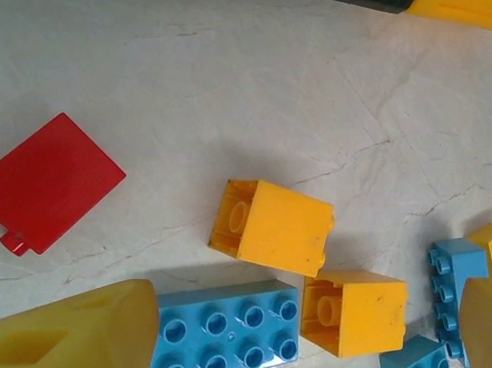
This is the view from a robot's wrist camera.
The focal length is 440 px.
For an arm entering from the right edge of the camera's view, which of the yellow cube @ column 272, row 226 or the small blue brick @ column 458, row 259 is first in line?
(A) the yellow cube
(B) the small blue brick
B
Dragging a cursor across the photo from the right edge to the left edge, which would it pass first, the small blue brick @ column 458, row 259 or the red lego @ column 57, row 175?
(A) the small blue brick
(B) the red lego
A
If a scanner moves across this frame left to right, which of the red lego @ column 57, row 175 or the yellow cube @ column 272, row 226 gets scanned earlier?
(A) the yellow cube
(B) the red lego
B
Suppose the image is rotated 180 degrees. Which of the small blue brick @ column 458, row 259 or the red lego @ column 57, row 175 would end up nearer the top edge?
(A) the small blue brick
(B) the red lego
A
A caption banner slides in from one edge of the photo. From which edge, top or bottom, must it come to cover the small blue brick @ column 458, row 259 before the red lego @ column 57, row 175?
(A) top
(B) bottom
B
